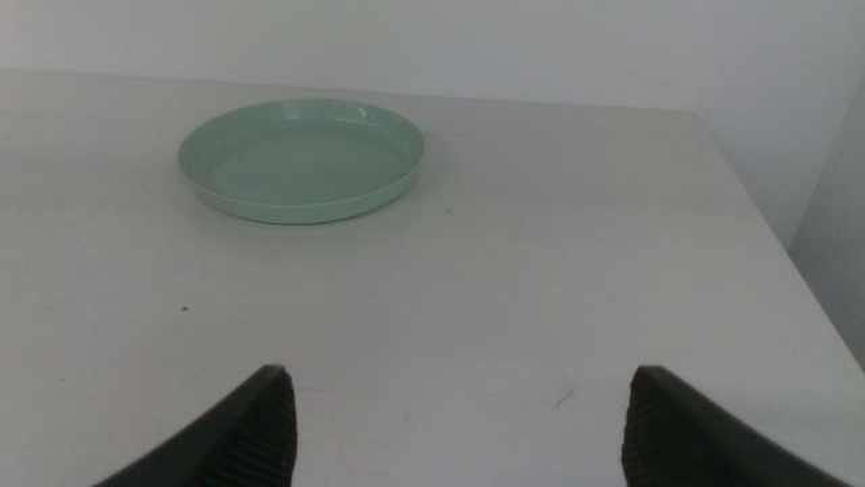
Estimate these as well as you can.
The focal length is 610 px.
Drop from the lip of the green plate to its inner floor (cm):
1.8
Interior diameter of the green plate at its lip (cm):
17.0
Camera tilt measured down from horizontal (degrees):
35
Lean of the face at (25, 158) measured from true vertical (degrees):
90
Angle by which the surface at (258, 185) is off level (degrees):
0
